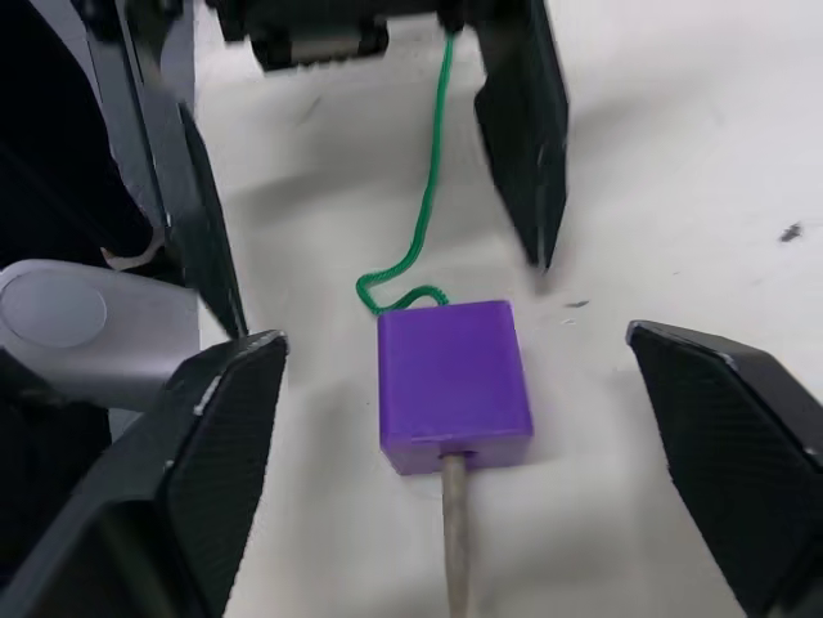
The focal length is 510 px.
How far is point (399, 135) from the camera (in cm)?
16.8
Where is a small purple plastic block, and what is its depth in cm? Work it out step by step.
Pixel: (453, 383)
Edges: (444, 307), (458, 450)
Size in pixels = √((458 - 444)² + (450 - 307)²) = 144 px
Real size ≈ 2.9 cm
Depth = focal length × real size / size in pixels = 510 × 2.9 / 144 = 10.3 cm
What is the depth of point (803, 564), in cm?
6.1
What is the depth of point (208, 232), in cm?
10.3
